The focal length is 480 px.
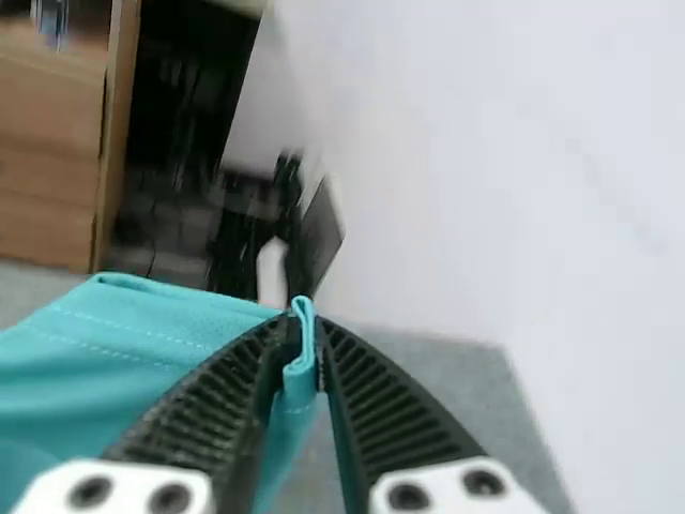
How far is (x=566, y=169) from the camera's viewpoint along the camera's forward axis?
609 millimetres

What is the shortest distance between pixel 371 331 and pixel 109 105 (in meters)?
0.81

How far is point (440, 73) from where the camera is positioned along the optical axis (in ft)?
3.02

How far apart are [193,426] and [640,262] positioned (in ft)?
1.75

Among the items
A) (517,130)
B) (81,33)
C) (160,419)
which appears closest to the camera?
(160,419)

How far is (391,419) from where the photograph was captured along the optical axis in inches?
3.65

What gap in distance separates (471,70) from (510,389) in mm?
536

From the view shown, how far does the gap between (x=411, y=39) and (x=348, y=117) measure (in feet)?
1.03

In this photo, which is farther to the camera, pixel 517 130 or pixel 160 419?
pixel 517 130

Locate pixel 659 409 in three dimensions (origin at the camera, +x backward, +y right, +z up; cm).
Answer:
(-45.8, 30.4, -14.9)

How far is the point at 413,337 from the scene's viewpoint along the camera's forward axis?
59.4 centimetres

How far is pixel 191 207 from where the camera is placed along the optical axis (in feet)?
5.34

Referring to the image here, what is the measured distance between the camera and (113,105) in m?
1.06

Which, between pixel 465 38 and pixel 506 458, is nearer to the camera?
pixel 506 458

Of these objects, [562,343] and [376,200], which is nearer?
[562,343]

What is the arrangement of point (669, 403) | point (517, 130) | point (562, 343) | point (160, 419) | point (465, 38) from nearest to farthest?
1. point (160, 419)
2. point (669, 403)
3. point (562, 343)
4. point (517, 130)
5. point (465, 38)

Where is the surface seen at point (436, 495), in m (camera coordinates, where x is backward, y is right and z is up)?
(-0.075, 0.015, -0.038)

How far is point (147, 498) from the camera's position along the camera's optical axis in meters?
0.07

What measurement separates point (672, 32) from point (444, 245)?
436 mm

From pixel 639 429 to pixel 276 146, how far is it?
55.82 inches

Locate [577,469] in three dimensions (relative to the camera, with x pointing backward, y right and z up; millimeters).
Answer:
(-525, 259, -235)

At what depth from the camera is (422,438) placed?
88mm

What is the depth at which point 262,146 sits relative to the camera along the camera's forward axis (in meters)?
1.59
